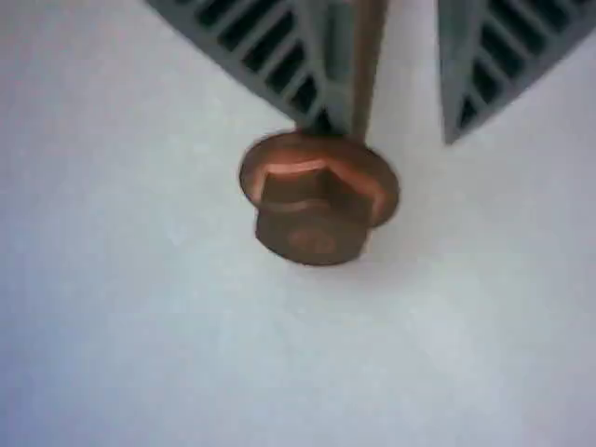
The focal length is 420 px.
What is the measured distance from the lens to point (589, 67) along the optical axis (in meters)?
0.112

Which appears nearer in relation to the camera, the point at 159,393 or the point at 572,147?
the point at 572,147

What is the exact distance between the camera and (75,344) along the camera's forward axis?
0.158m

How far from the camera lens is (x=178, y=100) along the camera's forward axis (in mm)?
113

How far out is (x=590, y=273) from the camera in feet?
0.490

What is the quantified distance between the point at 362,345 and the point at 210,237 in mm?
75

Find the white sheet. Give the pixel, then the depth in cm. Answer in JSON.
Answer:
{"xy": [141, 326], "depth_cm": 15.4}

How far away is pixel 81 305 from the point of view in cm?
14.8

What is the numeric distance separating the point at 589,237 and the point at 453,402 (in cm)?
9.0

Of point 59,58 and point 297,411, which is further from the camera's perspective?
point 297,411

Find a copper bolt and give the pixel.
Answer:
(317, 199)

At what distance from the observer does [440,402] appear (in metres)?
0.184

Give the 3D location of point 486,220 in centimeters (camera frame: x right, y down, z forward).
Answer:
(6.4, 0.1, 13.6)

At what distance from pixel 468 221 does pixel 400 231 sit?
0.021 meters

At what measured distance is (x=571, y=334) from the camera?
16.5cm

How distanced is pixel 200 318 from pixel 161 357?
0.083 feet

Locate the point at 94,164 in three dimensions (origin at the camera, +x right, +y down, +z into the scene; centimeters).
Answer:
(-5.5, -1.5, 12.1)

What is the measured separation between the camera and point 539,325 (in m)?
0.162
